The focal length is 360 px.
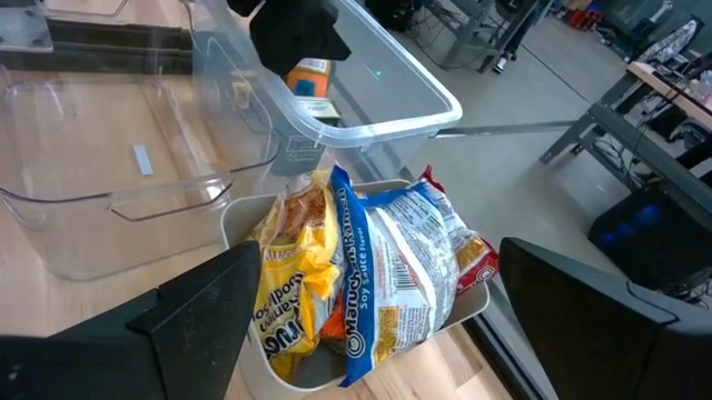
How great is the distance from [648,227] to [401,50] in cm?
233.0

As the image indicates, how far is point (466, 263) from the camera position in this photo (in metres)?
0.285

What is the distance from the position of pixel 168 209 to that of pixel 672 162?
2.801 meters

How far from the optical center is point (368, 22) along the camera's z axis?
0.408 metres

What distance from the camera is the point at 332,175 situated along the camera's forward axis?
0.246 m

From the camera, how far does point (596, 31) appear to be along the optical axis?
532.2 cm

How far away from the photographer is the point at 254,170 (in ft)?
0.838

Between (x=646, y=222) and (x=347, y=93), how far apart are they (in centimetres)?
230.2

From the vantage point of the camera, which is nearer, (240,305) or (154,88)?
(240,305)

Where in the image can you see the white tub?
(250,217)

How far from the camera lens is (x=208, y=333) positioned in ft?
0.245

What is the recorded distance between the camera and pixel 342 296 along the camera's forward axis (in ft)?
0.752

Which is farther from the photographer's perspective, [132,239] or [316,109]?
[316,109]

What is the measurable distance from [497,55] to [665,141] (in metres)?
1.616

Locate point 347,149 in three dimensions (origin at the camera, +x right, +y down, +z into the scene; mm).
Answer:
(-5, -37, 284)

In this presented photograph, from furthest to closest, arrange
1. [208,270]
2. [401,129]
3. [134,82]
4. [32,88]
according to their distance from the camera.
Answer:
[134,82] > [32,88] > [401,129] > [208,270]

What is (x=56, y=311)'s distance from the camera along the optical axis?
9.44 inches

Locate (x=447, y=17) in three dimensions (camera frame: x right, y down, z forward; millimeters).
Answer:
(855, -1639, 3281)
